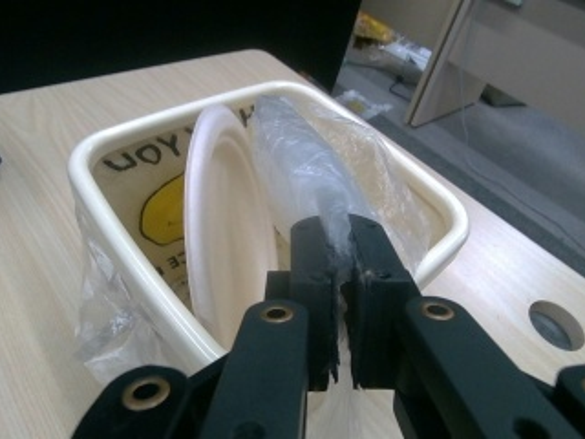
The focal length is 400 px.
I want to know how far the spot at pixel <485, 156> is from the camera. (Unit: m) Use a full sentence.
The camera sees the spot at pixel <485, 156> at a depth of 1.773 metres.
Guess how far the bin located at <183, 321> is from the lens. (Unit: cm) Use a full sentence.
In this image, the depth of the bin located at <183, 321> is roughly 13.8 centimetres.
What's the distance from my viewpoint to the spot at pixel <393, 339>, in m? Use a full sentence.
The spot at pixel <393, 339> appears at a camera distance of 0.079 metres.
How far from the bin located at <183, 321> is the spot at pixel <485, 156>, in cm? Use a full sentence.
The spot at pixel <485, 156> and the bin located at <183, 321> sit about 189.6 centimetres from each other.
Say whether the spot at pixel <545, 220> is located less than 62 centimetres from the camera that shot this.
No
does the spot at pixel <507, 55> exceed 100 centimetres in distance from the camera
Yes
